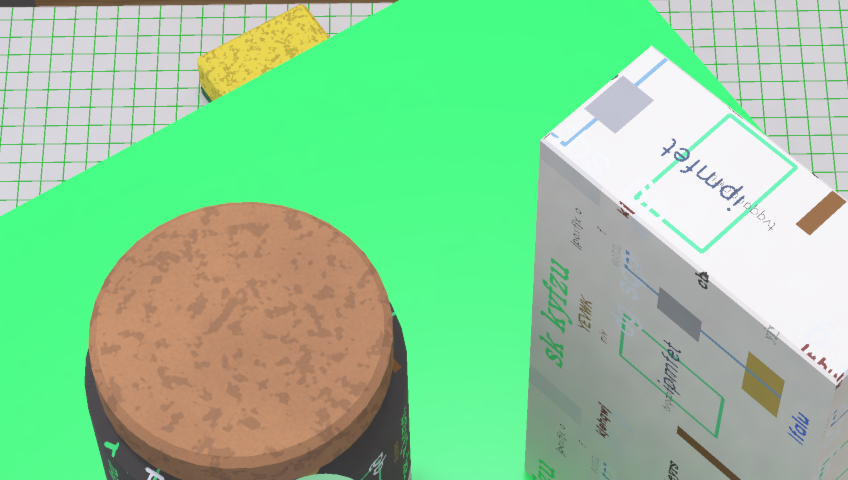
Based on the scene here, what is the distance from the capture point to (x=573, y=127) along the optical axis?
0.610 meters

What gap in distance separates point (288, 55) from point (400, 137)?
1.382 feet

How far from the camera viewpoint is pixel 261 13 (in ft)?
4.199

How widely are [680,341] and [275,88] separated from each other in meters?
0.243

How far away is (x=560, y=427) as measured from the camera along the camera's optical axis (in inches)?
28.17

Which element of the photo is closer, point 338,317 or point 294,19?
point 338,317

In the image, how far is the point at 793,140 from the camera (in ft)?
4.064

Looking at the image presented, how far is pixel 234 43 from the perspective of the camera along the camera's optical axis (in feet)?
4.056

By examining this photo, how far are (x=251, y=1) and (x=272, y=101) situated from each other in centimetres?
92.5

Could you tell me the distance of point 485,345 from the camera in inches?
30.72

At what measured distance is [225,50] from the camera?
1.234 meters

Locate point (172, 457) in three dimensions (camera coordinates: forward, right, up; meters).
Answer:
(0.608, -0.058, -0.050)

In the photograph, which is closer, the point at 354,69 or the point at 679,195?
the point at 679,195

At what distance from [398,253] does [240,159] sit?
0.196ft

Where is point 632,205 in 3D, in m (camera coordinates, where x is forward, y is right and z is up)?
(0.599, 0.047, 0.008)

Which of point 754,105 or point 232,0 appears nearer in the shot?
point 754,105

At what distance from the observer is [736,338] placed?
0.599 meters
